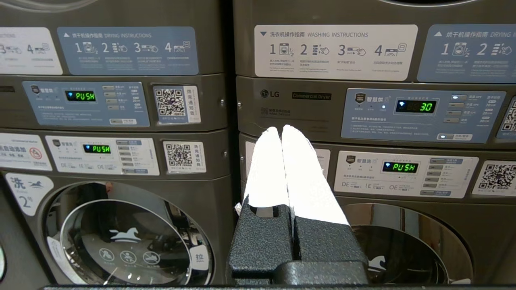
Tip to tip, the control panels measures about 0.290 metres.
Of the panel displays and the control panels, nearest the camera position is the control panels.
